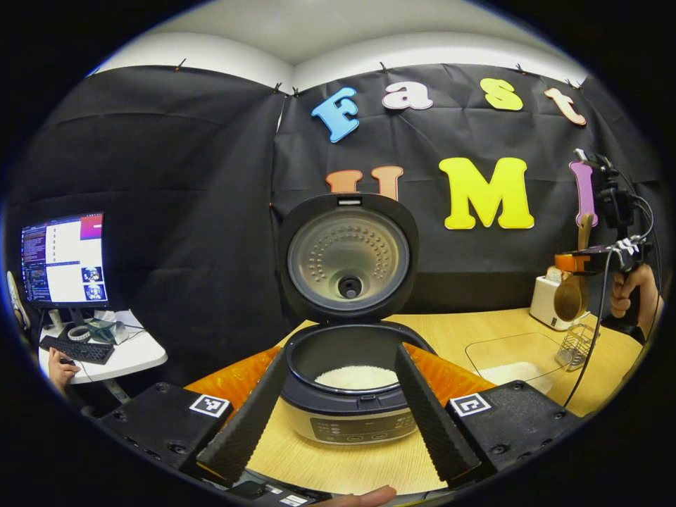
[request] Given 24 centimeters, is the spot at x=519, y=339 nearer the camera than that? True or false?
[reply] false
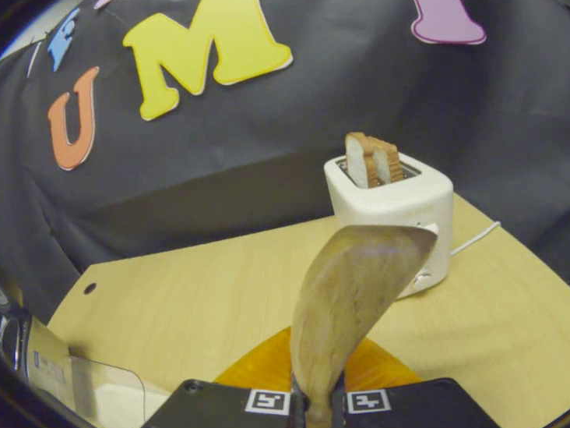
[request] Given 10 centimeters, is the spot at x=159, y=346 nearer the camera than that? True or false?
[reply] false
